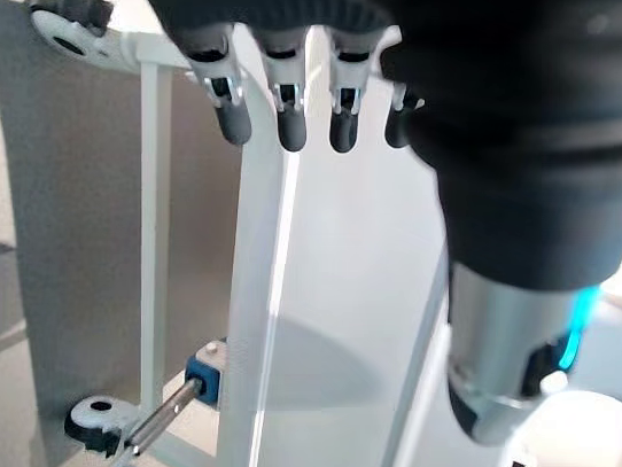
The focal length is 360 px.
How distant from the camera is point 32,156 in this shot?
51.3cm

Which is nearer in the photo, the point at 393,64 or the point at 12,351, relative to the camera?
the point at 393,64

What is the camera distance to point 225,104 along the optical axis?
151 mm

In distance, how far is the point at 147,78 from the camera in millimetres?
448

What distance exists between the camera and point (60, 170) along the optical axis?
0.538m

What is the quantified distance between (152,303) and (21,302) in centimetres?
19.7

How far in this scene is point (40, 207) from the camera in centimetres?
53.0

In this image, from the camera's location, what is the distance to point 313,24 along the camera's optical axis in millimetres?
78

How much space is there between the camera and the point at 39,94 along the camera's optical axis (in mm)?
507

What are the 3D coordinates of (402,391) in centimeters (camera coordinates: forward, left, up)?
(25.0, -6.6, -11.6)

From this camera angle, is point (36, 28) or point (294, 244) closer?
point (294, 244)

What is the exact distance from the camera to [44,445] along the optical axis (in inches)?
23.25

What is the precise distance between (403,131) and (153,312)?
1.694 ft

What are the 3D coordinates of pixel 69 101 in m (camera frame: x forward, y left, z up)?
(0.532, 0.330, 0.179)

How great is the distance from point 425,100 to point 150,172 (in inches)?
18.08

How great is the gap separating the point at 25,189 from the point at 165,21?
550 millimetres

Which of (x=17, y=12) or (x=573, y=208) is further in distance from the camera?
(x=17, y=12)
